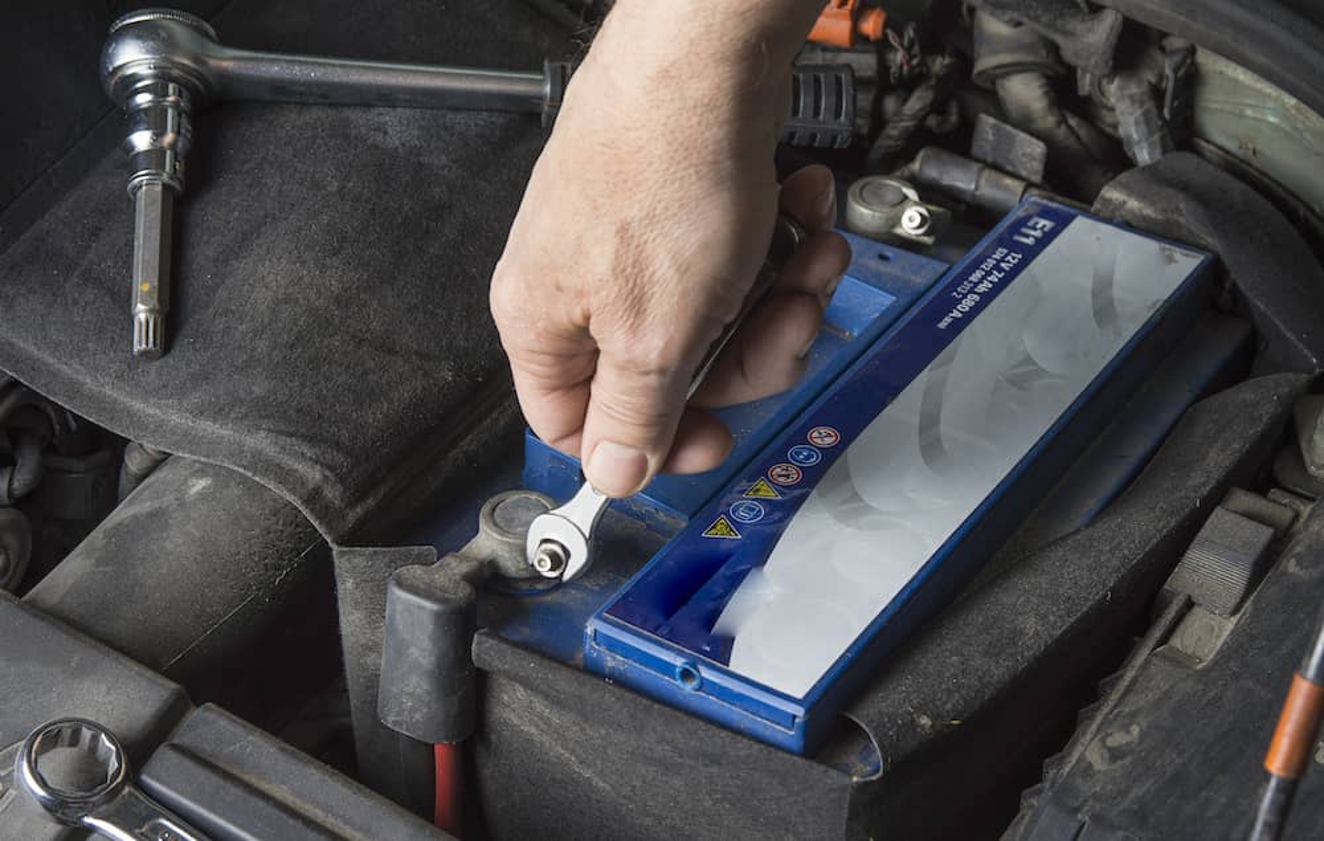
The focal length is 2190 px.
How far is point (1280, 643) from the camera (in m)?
0.698
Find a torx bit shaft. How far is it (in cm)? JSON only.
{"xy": [154, 201], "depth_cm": 83.3}
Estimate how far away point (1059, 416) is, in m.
0.770
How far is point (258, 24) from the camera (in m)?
0.923
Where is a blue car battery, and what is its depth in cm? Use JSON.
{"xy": [879, 470], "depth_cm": 74.9}
